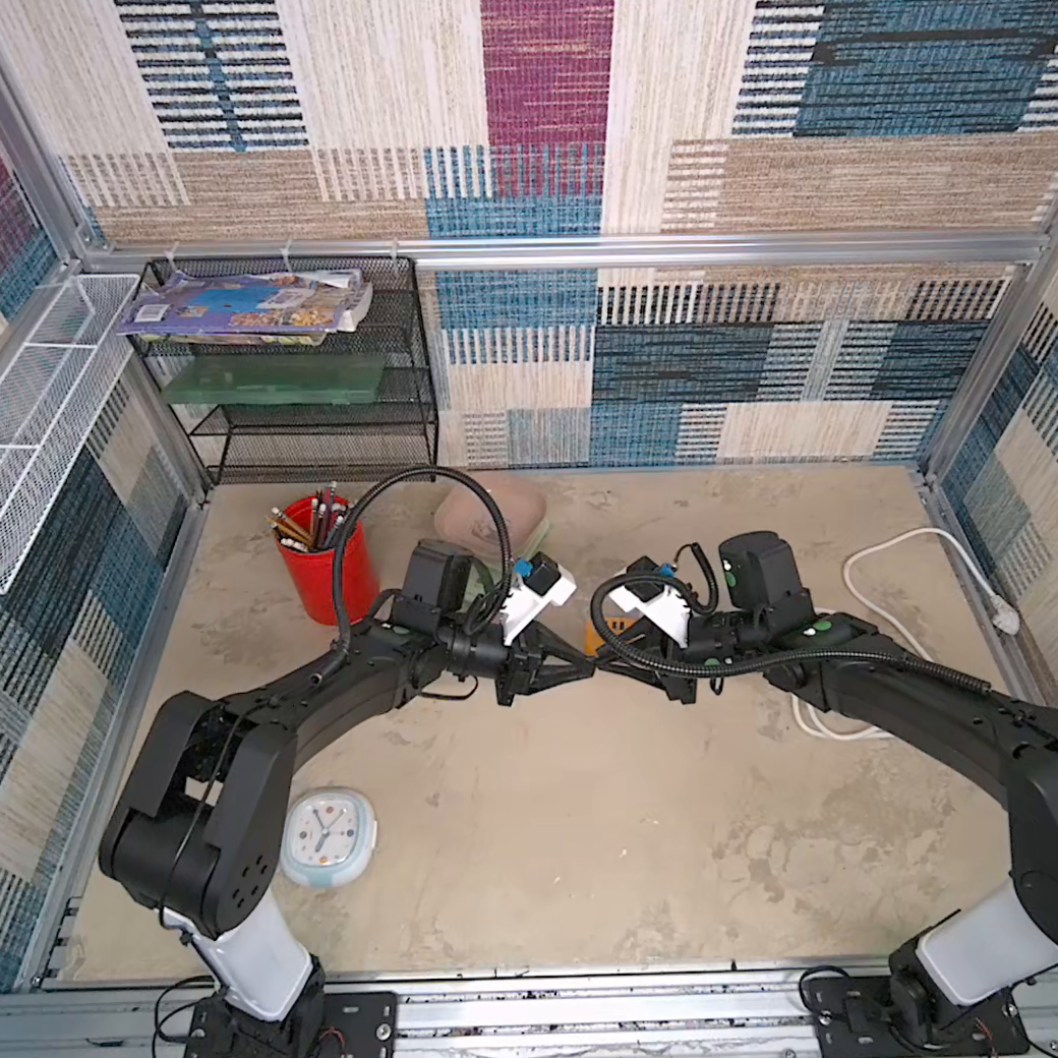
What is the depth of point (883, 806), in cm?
89.4
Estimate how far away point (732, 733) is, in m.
0.955
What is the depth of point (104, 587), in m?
1.017
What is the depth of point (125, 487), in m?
1.075
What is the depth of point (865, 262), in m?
1.005
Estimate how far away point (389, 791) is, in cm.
91.3
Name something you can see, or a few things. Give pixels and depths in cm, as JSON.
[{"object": "black wire mesh shelf", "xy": [359, 401], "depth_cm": 95.1}, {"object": "green folder in shelf", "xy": [209, 378], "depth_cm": 100.8}, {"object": "colourful magazine on shelf", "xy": [301, 307], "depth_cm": 83.0}]
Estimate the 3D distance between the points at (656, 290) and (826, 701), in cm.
61.6
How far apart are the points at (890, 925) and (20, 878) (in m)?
0.937
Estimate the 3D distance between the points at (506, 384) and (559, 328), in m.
0.120
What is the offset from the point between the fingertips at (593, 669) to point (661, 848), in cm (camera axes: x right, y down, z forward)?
8.0, 20.9, 4.7
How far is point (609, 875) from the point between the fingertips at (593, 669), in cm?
23.1
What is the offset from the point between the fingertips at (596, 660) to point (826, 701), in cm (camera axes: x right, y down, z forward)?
17.8, 0.8, -17.8
